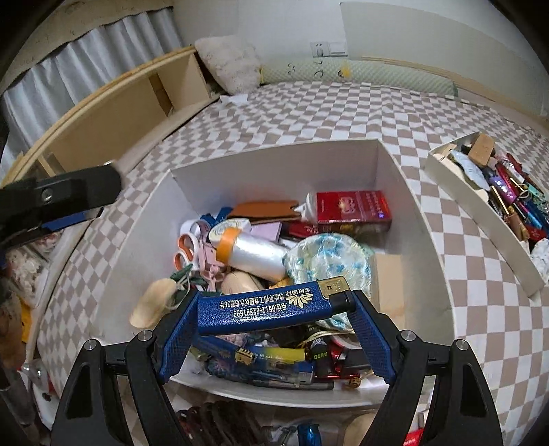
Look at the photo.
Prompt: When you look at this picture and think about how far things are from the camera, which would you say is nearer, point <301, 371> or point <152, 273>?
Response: Point <301, 371>.

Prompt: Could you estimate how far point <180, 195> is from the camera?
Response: 12.4 inches.

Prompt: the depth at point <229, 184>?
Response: 12.0 inches.

